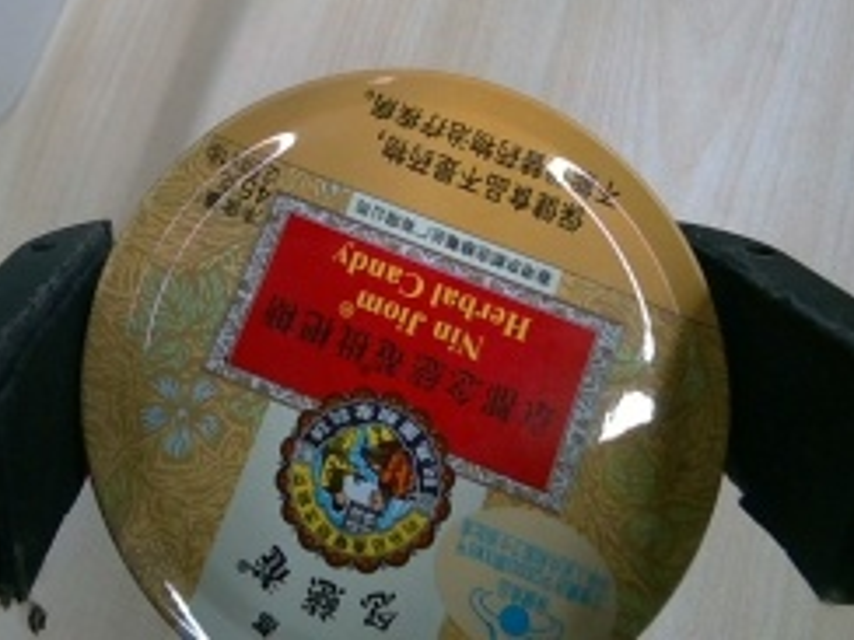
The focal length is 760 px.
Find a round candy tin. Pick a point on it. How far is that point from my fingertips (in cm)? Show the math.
Where the fingertips would meet: at (387, 271), depth ≈ 11.4 cm
Round candy tin: at (407, 403), depth ≈ 7.7 cm
Ahead = object depth - fingertip depth = 7.7 - 11.4 = -3.7 cm
Right of the fingertips ≈ -0.1 cm
Down from the fingertips ≈ 1.1 cm
Straight-line distance = √(ahead² + right² + down²) = √((-3.7)² + (-0.1)² + 1.1²) = 3.9 cm
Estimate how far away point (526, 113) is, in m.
0.081
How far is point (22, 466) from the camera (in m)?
0.069
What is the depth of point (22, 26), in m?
0.194
